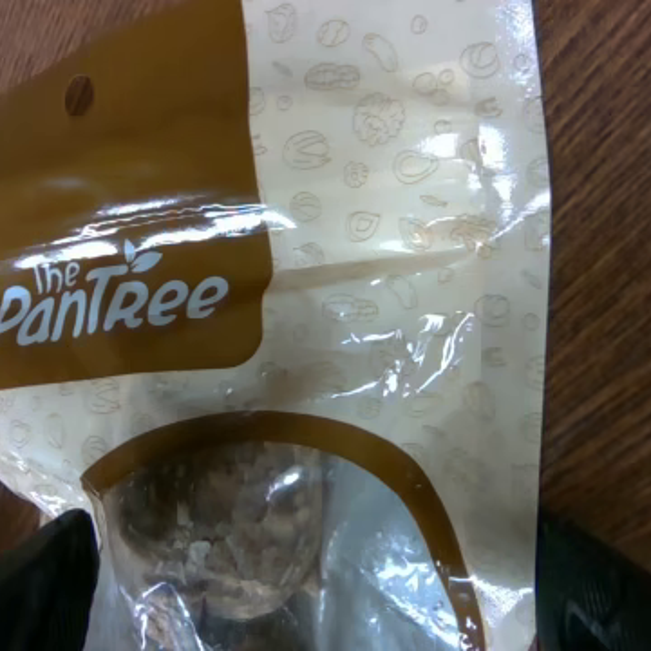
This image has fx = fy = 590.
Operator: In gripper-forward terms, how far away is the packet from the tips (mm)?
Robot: 12 mm
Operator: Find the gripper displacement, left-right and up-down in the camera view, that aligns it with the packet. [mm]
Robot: 16 mm to the left, 34 mm up
